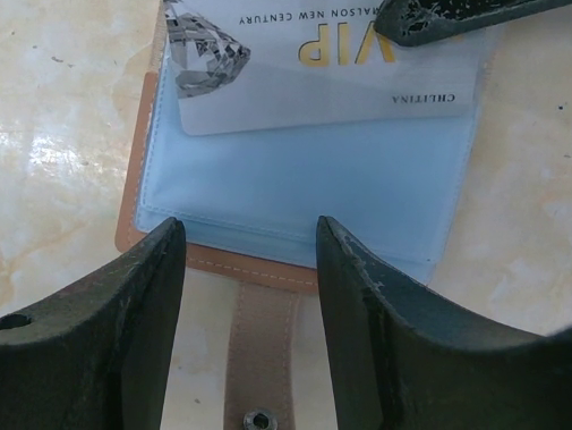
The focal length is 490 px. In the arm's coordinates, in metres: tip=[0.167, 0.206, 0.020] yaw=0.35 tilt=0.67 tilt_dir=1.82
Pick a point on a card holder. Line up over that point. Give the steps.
Card holder: pixel (247, 185)
Spot straight below the gripper: (250, 228)
Gap right in the image ≈ -0.001 m
Gap up in the image ≈ 0.014 m
Image right, in the arm's axes = (cos(yaw), sin(yaw)) = (cos(0.35), sin(0.35)) = (0.939, 0.343)
Image up, in the arm's axes = (-sin(yaw), cos(yaw)) = (-0.343, 0.939)
Move = gap right × image right + gap up × image up = -0.001 × (0.939, 0.343) + 0.014 × (-0.343, 0.939) = (-0.006, 0.013) m
Goal = tip + move = (0.167, 0.206) + (-0.006, 0.013) = (0.161, 0.219) m
Distance to move = √((-0.006)² + 0.013²) = 0.014 m
Already lined up (within 0.02 m)? 0.014 < 0.02, so yes
